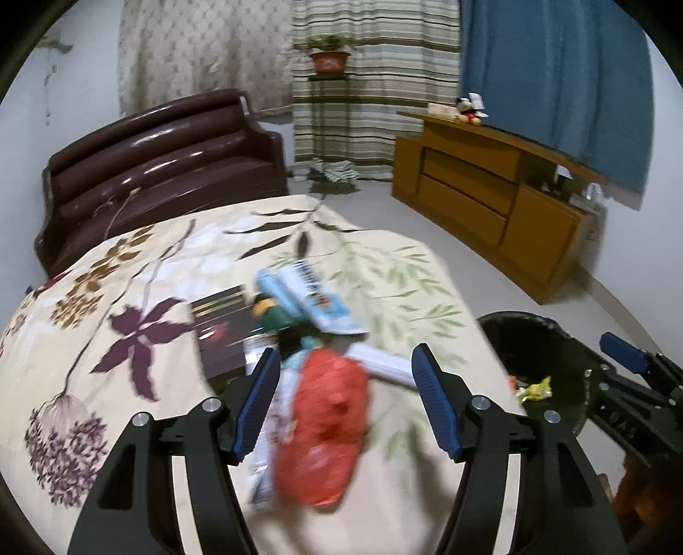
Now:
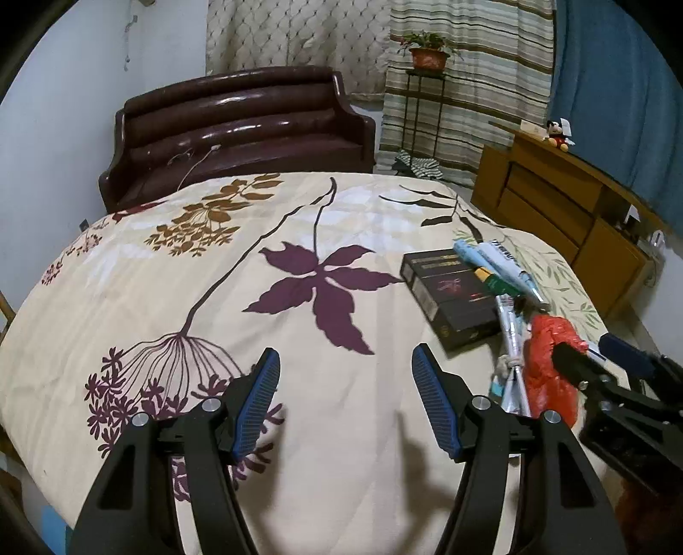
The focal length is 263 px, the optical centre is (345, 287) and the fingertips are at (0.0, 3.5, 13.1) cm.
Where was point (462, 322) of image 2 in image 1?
[211, 370]
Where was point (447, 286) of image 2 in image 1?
[211, 333]
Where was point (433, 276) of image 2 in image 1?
[204, 322]
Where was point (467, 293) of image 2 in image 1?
[231, 336]
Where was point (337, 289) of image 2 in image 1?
[143, 346]
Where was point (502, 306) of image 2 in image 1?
[254, 348]
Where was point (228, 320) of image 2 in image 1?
[83, 381]
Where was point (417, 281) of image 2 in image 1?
[193, 330]
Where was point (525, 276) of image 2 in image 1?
[313, 300]
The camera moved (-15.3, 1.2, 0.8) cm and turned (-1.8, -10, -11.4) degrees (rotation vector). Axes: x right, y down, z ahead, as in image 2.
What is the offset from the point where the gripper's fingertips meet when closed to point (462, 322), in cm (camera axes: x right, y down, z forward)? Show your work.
Same point in image 1: (211, 370)
Lens distortion: too large to triangulate
Depth ≈ 16.6 cm
Right of the camera ≈ 8.0 cm
Down from the camera ≈ 2.4 cm
Offset = (right, down, depth) - fingertips = (8.0, 2.4, 16.6) - (0.0, 3.5, 13.1) = (8.0, -1.1, 3.5) cm
Between the fingers? no
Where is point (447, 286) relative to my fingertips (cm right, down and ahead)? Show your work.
Same point in image 1: (211, 333)
Lens distortion: too large to triangulate
Depth ≈ 19.1 cm
Right of the camera ≈ 7.8 cm
Down from the camera ≈ 0.0 cm
Offset = (right, down, depth) - fingertips = (7.8, 0.0, 19.1) - (0.0, 3.5, 13.1) = (7.8, -3.5, 6.0) cm
Between the fingers? no
